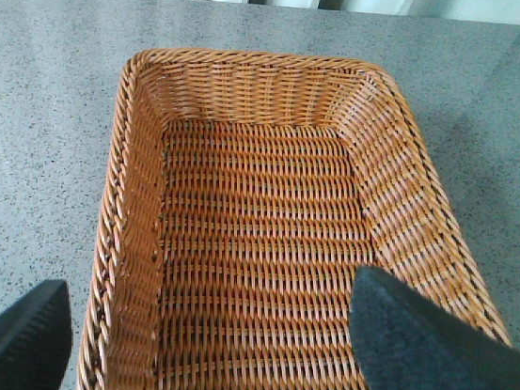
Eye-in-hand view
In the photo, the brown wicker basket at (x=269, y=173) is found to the right of the gripper.
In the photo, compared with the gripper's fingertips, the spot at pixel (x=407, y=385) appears lower.
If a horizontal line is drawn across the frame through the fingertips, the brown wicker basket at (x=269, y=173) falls above it.
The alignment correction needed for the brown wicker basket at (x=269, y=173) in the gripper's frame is 0.05 m right and 0.06 m down.
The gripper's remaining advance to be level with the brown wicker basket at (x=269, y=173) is 0.28 m.
